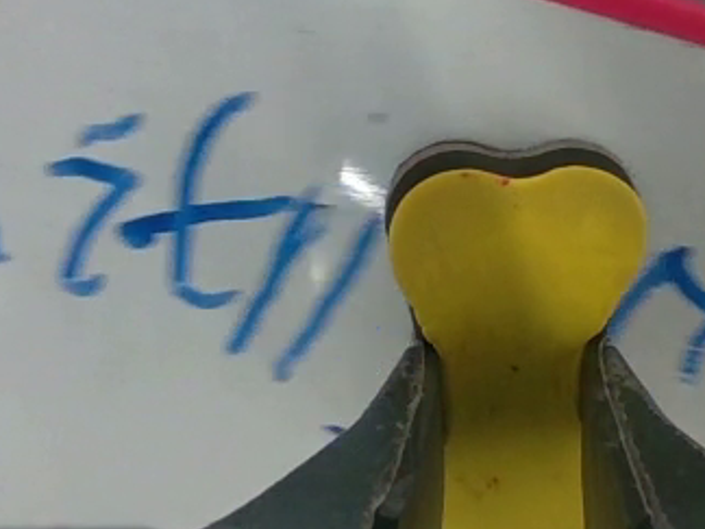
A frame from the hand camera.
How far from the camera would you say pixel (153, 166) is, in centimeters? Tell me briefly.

The distance from the camera to pixel (153, 166) is 16.8cm.

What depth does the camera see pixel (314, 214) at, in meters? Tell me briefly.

Seen from the camera, pixel (314, 214) lies at a depth of 0.164m.

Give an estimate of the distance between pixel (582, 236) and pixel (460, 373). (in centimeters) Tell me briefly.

The vector from pixel (582, 236) to pixel (460, 373) has a length of 2.8cm.

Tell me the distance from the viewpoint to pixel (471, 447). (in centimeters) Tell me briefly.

Relative to the camera, pixel (471, 447) sits at a depth of 14.6cm.

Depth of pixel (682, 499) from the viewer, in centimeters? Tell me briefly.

Looking through the camera, pixel (682, 499) is about 8.2cm away.

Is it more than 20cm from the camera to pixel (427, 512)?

no

